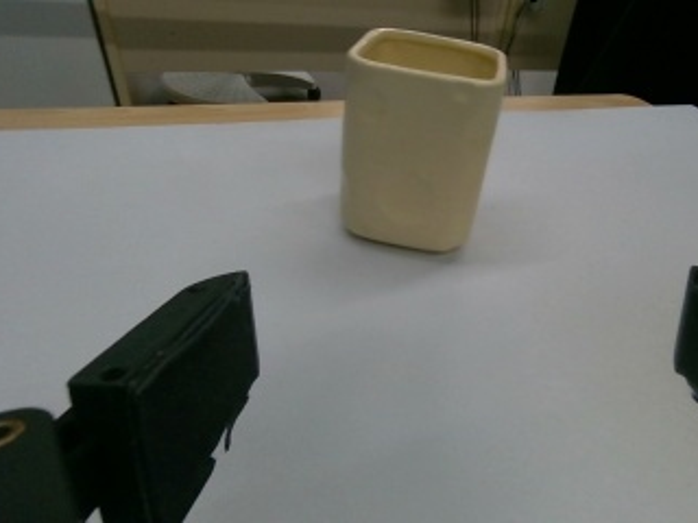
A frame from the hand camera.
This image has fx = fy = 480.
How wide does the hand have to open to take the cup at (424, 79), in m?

About 0.079 metres

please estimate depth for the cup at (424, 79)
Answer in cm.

About 23.0 centimetres

